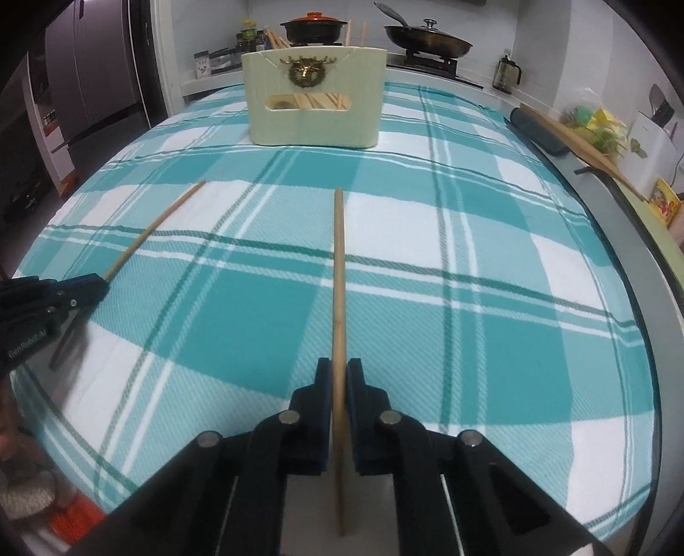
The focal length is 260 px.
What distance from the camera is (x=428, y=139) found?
0.983 feet

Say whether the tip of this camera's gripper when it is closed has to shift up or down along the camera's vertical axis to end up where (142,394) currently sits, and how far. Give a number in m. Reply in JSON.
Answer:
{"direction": "down", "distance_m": 0.019}

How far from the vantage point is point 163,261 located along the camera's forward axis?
16.6 centimetres

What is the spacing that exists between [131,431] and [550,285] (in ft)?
0.993

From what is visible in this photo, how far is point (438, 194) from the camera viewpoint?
21.8cm

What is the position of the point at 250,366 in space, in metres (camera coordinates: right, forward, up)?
(-0.044, 0.125, -0.036)

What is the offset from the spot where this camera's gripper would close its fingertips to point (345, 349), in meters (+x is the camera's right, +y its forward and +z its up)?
(0.003, 0.000, 0.010)

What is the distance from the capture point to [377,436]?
0.073 meters

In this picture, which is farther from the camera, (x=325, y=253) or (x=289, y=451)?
(x=325, y=253)

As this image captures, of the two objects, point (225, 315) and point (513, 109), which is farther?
point (513, 109)

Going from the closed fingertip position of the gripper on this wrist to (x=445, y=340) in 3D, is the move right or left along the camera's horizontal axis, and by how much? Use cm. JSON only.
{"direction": "right", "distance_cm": 5.9}

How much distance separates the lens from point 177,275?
15.8cm

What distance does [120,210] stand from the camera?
0.698 feet

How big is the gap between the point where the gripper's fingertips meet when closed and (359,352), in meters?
0.013

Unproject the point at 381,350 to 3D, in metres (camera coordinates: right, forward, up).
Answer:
(0.023, 0.133, -0.029)

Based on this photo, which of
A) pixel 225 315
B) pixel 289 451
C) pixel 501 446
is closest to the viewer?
pixel 289 451

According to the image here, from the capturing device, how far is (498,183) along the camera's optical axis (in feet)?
0.803

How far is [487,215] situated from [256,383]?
0.229m

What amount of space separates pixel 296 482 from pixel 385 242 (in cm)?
15.6

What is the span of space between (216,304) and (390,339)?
0.336 feet

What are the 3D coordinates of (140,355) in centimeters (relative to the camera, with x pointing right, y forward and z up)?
(-11.9, 12.3, -3.6)

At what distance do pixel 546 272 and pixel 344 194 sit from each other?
18.6 cm

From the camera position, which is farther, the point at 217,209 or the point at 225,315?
the point at 217,209

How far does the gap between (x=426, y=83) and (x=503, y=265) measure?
65.7cm

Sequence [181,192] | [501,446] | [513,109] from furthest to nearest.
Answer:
[513,109] > [181,192] > [501,446]

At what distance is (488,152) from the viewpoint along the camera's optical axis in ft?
0.982

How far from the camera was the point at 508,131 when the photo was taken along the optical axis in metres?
0.418
